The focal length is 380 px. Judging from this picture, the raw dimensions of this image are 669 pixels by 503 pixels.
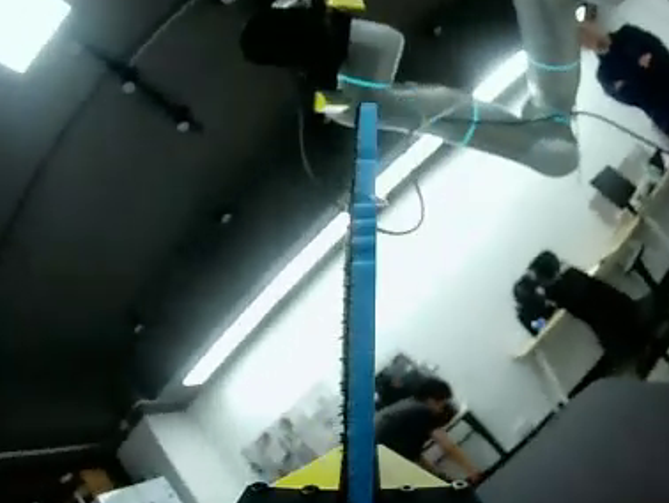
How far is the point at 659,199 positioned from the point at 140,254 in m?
4.712

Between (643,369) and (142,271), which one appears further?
(142,271)

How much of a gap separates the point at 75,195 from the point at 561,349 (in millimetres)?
3858

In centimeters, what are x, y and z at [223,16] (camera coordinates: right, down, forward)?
(-70.8, -149.9, 195.0)

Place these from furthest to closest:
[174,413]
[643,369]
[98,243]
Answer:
[174,413] > [98,243] > [643,369]

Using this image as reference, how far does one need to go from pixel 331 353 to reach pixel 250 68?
2464mm

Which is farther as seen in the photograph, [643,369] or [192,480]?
[192,480]

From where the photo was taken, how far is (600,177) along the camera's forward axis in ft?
8.106

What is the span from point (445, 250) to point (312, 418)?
187.3 cm

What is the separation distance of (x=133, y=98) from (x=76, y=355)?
2.417 metres

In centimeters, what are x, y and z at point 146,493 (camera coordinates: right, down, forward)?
(-169.6, 198.7, 242.9)

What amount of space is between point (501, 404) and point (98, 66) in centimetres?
369.8

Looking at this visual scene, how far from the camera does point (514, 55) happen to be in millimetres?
2869

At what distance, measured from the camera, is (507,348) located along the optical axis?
2.753 meters

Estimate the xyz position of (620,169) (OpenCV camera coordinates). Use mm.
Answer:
(2689, -918, 2771)

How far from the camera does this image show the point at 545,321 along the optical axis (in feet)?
8.226

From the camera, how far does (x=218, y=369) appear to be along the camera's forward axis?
146.43 inches

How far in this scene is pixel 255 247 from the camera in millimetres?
3436

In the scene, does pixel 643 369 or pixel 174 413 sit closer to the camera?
pixel 643 369

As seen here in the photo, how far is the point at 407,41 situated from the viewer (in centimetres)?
325.7

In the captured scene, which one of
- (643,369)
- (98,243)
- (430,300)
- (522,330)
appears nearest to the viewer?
(643,369)

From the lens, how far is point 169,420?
3364 millimetres

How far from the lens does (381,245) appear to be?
3425mm
